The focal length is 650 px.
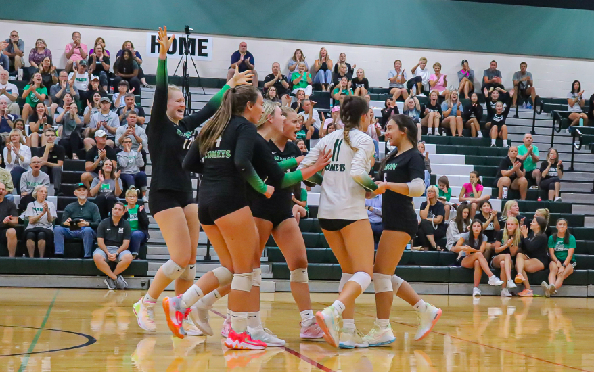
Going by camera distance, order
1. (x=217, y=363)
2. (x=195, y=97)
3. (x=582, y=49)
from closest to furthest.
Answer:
(x=217, y=363) < (x=195, y=97) < (x=582, y=49)

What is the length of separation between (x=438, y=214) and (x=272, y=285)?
3.53m

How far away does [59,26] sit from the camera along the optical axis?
55.1 feet

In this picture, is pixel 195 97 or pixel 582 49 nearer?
pixel 195 97

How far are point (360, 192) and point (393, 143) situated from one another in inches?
23.9

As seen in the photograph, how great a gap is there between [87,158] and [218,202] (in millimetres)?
7898

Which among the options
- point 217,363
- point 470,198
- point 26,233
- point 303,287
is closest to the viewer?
point 217,363

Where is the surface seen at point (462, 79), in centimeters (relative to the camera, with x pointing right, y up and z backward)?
(452, 291, -1781)

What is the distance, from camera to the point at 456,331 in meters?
5.88

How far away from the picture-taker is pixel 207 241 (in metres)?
11.0

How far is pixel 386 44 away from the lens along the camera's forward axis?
18406 mm

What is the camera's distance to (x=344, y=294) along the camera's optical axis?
4465 mm

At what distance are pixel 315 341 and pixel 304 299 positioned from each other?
0.33 metres

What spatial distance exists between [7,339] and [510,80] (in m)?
16.9

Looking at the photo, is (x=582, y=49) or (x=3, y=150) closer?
(x=3, y=150)

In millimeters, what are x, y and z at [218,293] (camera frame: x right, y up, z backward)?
(-593, -819, -4945)

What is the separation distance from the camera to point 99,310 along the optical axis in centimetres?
676

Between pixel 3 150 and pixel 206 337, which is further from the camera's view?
pixel 3 150

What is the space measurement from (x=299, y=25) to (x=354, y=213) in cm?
1419

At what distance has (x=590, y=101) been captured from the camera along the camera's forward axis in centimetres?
1675

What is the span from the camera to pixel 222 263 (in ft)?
15.6

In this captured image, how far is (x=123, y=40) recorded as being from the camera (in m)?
17.1

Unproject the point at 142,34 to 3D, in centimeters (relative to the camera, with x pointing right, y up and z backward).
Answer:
(-408, 399, -1720)
